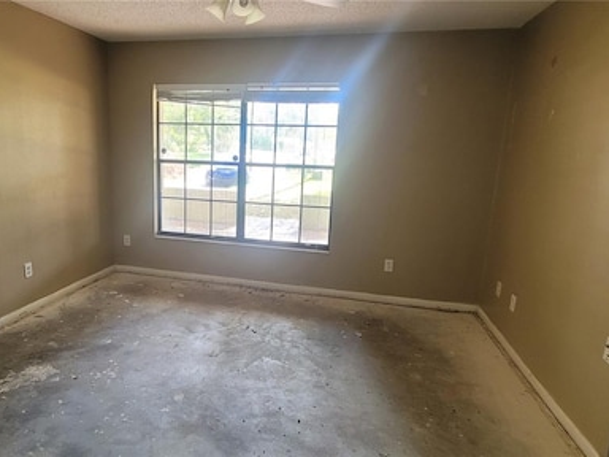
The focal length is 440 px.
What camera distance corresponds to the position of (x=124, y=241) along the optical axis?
426 centimetres

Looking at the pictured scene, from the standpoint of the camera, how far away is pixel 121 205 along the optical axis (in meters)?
4.19

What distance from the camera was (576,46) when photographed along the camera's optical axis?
8.66ft

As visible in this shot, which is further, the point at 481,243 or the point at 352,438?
the point at 481,243

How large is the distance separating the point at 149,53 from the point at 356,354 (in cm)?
311

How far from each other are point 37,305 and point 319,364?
2.24 meters

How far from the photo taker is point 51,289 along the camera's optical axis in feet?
11.1

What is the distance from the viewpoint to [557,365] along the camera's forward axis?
257 cm

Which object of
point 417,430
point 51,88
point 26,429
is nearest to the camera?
point 26,429

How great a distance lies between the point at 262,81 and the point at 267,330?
208 cm

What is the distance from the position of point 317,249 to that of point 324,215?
32cm

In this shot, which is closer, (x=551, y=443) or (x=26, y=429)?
(x=26, y=429)

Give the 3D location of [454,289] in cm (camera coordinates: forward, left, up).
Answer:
(395, -122, -51)

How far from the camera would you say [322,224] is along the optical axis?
4.05 metres

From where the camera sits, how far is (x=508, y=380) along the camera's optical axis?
2.86m

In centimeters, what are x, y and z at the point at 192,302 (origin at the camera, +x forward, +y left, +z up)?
(366, 96, -63)

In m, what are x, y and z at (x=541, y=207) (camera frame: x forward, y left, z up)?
(2.92, -1.39, 0.13)

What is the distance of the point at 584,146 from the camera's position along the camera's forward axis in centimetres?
248

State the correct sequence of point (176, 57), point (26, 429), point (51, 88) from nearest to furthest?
point (26, 429) → point (51, 88) → point (176, 57)

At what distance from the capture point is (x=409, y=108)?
12.2ft

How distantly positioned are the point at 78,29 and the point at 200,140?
1372mm

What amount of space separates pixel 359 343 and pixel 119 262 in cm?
258

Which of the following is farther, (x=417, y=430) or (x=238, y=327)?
(x=238, y=327)
